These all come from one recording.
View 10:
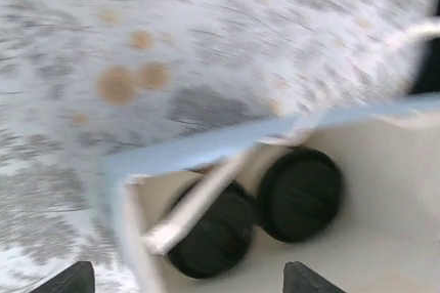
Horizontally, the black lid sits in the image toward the right.
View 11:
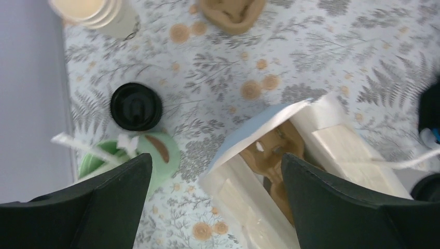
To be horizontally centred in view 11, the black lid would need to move right.
